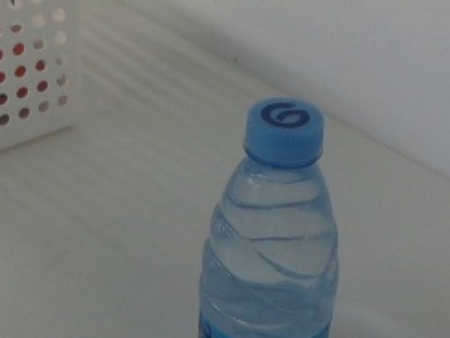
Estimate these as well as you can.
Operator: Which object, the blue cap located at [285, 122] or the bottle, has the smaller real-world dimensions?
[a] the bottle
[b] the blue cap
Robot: b
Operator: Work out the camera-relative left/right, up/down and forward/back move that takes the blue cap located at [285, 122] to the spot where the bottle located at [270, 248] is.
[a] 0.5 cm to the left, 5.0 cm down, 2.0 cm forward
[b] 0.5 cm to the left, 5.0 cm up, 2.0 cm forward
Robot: a
